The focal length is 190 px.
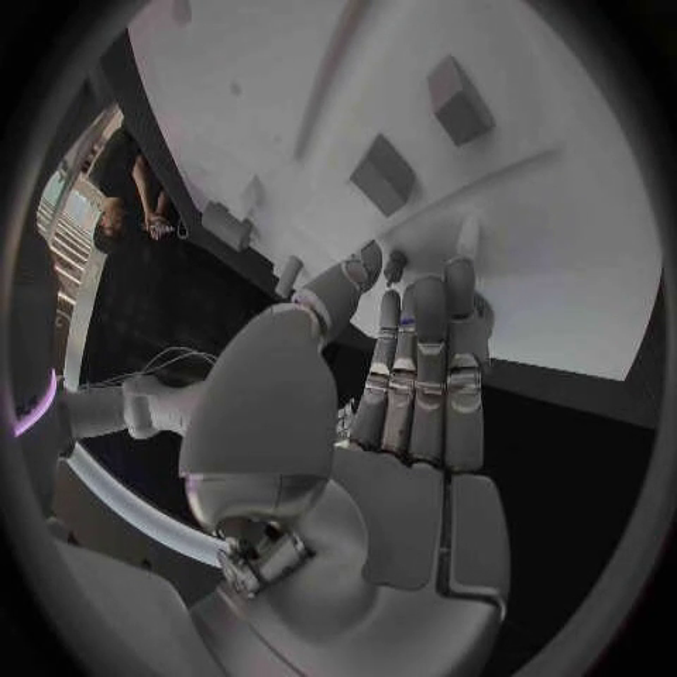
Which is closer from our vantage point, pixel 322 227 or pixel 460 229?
pixel 460 229

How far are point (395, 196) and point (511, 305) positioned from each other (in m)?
0.105

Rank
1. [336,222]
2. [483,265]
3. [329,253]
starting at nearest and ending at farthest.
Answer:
[483,265]
[336,222]
[329,253]

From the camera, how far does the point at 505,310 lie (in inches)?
4.19

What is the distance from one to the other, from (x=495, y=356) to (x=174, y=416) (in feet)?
1.740

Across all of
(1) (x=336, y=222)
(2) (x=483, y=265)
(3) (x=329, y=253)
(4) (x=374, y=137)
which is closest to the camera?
(4) (x=374, y=137)

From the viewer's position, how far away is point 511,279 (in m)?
0.083

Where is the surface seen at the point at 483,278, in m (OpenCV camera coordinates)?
(0.088, -0.030, 0.098)

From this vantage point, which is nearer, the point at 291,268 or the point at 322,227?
the point at 322,227

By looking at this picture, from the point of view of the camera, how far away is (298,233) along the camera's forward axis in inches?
6.51

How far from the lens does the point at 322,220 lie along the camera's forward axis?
0.444 ft

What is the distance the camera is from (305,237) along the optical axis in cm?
16.5

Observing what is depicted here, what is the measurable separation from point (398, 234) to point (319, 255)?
8.8 centimetres

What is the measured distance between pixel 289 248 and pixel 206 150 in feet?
0.367

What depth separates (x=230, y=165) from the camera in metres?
0.116

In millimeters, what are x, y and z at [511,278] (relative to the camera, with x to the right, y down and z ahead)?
(98, -28, 83)

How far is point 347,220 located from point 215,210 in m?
0.166

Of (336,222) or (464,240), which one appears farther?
(336,222)

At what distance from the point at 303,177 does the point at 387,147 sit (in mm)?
67

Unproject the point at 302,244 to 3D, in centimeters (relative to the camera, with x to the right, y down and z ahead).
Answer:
(-3.7, -7.2, 17.3)

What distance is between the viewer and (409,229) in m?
0.100

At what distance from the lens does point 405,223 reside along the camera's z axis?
0.322ft

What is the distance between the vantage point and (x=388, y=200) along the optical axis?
0.065m
